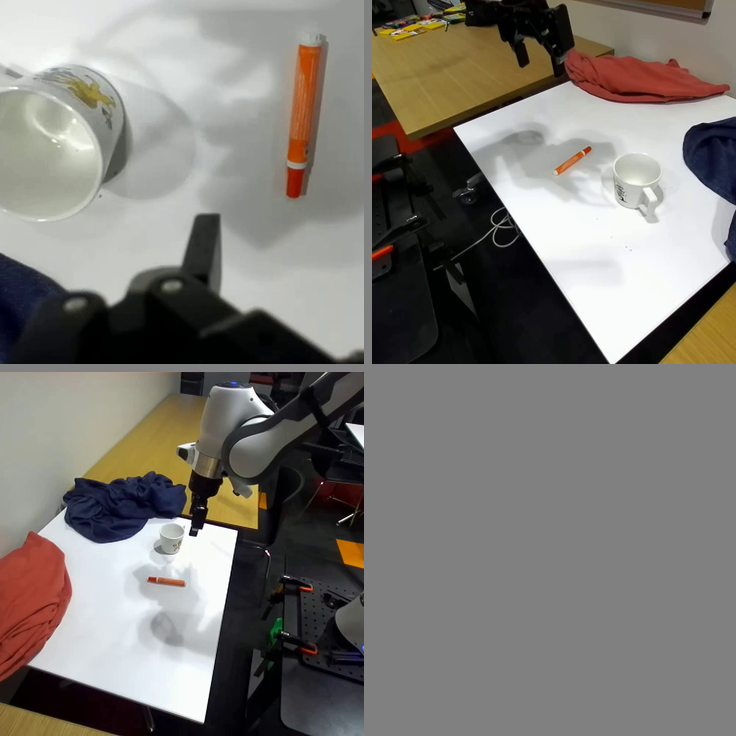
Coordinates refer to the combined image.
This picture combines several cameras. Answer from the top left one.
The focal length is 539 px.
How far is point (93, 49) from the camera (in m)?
0.396
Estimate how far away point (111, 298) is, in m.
0.496
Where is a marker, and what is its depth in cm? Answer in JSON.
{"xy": [305, 105], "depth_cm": 39.9}
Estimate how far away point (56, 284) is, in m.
0.489
